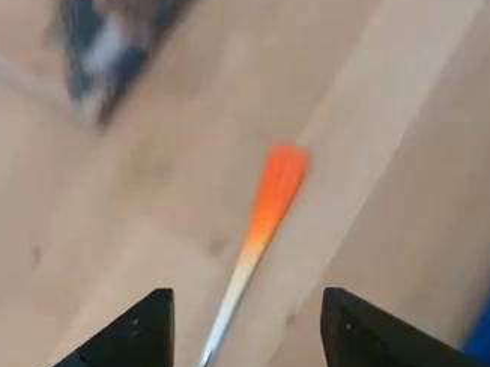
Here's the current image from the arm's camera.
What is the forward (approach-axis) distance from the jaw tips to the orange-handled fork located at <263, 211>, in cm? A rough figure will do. 14 cm
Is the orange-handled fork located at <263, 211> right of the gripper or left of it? right
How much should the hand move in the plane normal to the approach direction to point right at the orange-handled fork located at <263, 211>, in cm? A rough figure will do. 2 cm to the right, then 2 cm down
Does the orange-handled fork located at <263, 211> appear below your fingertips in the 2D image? no
